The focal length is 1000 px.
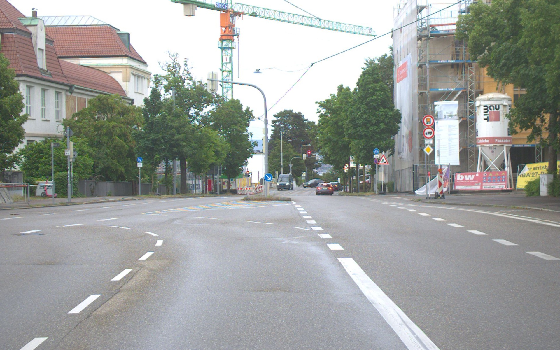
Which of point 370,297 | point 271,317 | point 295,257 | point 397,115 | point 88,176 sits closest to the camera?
point 271,317

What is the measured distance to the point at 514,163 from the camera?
2607 inches

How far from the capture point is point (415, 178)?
77.6m

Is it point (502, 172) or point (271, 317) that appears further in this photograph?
point (502, 172)

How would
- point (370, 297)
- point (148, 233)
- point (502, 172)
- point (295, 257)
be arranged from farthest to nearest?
point (502, 172)
point (148, 233)
point (295, 257)
point (370, 297)

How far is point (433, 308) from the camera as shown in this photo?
10.9 m

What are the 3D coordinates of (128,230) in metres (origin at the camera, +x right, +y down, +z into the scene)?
(-3.59, 1.40, 23.92)

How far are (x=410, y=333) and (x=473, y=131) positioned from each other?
64.3 metres

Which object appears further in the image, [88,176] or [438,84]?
[438,84]

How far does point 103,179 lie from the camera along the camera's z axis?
2699 inches

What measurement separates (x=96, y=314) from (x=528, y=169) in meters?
67.4

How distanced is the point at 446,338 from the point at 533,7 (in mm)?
30043

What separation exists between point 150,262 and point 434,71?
61.3m

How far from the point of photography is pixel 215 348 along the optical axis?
8.47m

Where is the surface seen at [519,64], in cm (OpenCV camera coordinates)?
(1016, -449, 4201)

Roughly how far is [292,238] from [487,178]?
155 ft

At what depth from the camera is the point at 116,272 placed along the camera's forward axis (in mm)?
14509

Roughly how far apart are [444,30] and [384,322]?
67.1 m

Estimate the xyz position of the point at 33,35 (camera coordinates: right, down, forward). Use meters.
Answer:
(-18.79, -10.38, 76.67)

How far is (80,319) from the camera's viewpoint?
399 inches

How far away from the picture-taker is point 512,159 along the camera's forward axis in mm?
67566

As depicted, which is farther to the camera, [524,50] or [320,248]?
[524,50]

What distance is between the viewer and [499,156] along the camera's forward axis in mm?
66890
